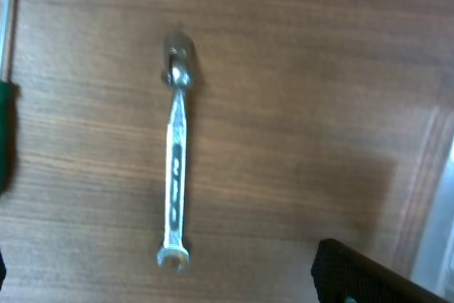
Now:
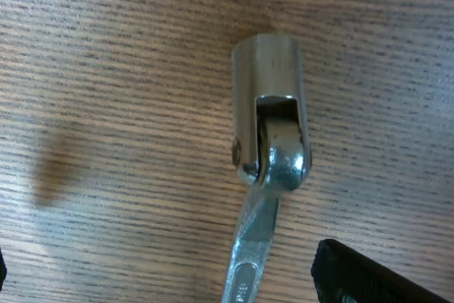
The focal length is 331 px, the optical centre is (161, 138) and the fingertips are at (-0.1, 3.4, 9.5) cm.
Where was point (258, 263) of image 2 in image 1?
[182, 143]
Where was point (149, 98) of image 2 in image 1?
[125, 69]
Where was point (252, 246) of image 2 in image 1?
[177, 130]
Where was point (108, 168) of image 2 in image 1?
[102, 107]
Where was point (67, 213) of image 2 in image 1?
[78, 137]
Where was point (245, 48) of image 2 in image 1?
[165, 37]
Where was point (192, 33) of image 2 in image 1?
[143, 36]
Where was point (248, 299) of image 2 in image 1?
[180, 173]
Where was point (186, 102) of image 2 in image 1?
[142, 70]
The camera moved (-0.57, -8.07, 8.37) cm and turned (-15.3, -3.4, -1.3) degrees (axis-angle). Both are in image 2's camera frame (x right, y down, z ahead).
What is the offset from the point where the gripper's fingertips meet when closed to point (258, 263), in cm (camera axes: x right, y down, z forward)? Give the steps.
In image 1: (182, 143)
Lens distortion: small
Corrected for the turn = (182, 143) rotated by (15.3, 3.4, 1.3) degrees = (204, 53)
Parallax in y = 53 − 263 = -210 px
Pixels from centre = 53 − 138 = -85 px
Depth = (focal length × move down − pixels from centre × move ahead) ÷ parallax = (331 × (-8.07) − (-85) × 8.37) ÷ (-210) = (-2671.17 − (-711.45)) ÷ (-210) = -1959.72 ÷ (-210) = 9.3 cm
Right of the camera = (x − centre x) × depth ÷ focal length = (258 − 161) × 9.3 ÷ 331 = 2.7 cm
Down from the camera = (y − centre y) × depth ÷ focal length = (263 − 138) × 9.3 ÷ 331 = 3.5 cm
From the fingertips = (right, down, depth) − fingertips = (2.7, 3.5, 9.3) − (-0.1, 3.4, 9.5) = (2.8, 0.1, -0.2) cm
If I closed now, would that point be between the fingertips? maybe
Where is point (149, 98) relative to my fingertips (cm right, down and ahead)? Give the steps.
In image 1: (125, 69)
Lens distortion: small
Corrected for the turn = (125, 69) rotated by (15.3, 3.4, 1.3) degrees = (145, -31)
Parallax in y = -31 − 98 = -129 px
Pixels from centre = -31 − 138 = -169 px
Depth = (focal length × move down − pixels from centre × move ahead) ÷ parallax = (331 × (-8.07) − (-169) × 8.37) ÷ (-129) = (-2671.17 − (-1414.53)) ÷ (-129) = -1256.64 ÷ (-129) = 9.7 cm
Right of the camera = (x − centre x) × depth ÷ focal length = (149 − 161) × 9.7 ÷ 331 = -0.4 cm
Down from the camera = (y − centre y) × depth ÷ focal length = (98 − 138) × 9.7 ÷ 331 = -1.2 cm
From the fingertips = (right, down, depth) − fingertips = (-0.4, -1.2, 9.7) − (-0.1, 3.4, 9.5) = (-0.3, -4.6, 0.2) cm
If I closed now, would that point be between the fingertips? no
